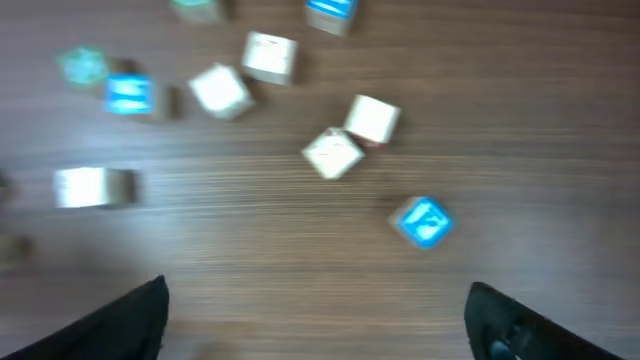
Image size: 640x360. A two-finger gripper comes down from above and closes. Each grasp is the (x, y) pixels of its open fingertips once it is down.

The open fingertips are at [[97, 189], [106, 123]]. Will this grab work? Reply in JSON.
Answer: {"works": false, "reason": "finger_hits_object"}

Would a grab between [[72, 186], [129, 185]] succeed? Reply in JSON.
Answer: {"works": true}

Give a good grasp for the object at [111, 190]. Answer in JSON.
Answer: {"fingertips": [[96, 220], [105, 153]]}

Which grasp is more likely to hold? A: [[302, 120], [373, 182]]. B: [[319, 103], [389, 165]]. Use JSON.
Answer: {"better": "A", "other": "slips"}

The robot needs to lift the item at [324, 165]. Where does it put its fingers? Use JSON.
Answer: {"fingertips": [[299, 129], [361, 189]]}

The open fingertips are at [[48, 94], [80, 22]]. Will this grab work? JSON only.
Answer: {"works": false, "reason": "misses"}

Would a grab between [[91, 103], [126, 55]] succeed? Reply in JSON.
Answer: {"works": true}

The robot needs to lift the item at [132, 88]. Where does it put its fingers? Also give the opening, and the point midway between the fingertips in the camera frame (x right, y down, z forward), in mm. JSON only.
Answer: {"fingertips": [[105, 47], [161, 126]], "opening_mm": 88, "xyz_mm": [-159, -81, 280]}

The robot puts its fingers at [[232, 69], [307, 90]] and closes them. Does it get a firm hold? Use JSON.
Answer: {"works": false, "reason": "blocked"}

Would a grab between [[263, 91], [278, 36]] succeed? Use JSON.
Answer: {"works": true}

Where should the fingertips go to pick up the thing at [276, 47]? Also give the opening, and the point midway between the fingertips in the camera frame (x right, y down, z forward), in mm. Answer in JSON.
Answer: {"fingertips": [[243, 57], [305, 71]], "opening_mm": 55, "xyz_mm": [-37, -98, 278]}

